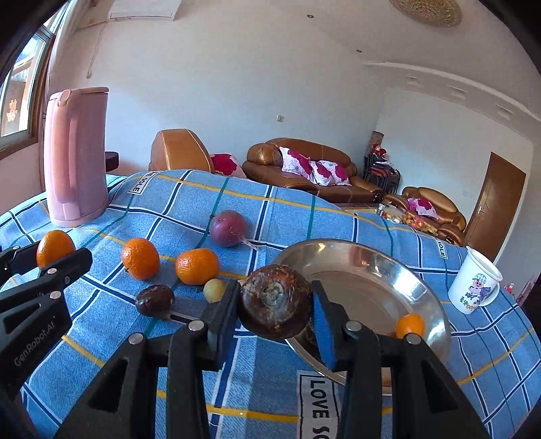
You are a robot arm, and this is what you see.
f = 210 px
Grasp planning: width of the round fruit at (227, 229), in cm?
My estimate is 5.4 cm.
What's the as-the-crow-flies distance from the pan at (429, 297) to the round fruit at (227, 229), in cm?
Best guess: 29.5 cm.
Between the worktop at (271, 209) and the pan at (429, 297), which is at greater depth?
The worktop is further away.
